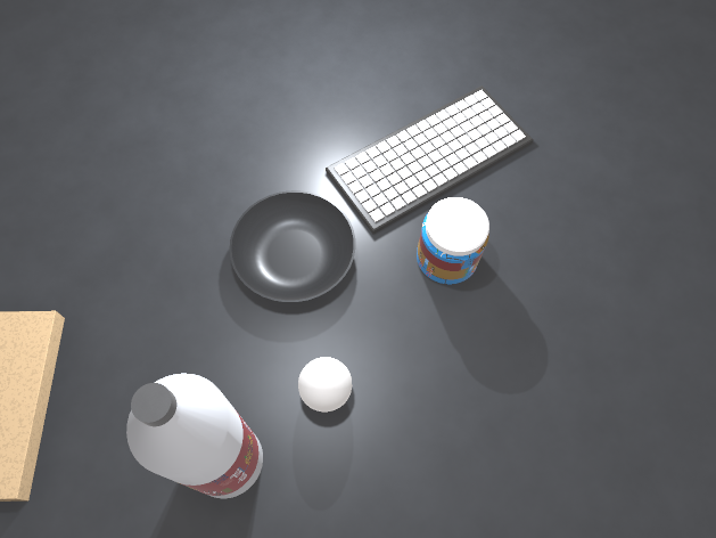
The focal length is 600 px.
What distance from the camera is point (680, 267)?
2.793ft

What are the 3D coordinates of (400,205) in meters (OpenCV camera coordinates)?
(0.061, -0.092, 0.868)

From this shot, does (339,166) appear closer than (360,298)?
No

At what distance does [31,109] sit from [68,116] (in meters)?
0.06

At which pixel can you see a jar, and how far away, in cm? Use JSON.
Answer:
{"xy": [452, 239], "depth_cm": 75.2}

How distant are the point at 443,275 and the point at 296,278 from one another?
20.3 centimetres

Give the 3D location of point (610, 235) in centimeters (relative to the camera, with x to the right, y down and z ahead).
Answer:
(37.0, -4.9, 87.2)

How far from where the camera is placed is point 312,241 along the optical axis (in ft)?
2.81

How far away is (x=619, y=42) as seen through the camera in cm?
103.7

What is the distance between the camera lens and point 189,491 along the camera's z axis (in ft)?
2.34

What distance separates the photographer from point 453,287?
832mm

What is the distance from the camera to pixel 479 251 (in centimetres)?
76.6

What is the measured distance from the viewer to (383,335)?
0.80m

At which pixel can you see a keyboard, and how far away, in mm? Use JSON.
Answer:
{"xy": [427, 159], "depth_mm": 905}

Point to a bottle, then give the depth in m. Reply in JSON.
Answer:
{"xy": [194, 437], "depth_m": 0.486}

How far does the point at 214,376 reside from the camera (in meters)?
0.77

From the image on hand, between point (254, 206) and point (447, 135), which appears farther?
point (447, 135)

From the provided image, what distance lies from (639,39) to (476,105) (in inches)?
13.61

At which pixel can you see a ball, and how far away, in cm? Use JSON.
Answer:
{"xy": [324, 384], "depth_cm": 70.4}

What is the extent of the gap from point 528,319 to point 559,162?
272 mm

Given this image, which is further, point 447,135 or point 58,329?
point 447,135
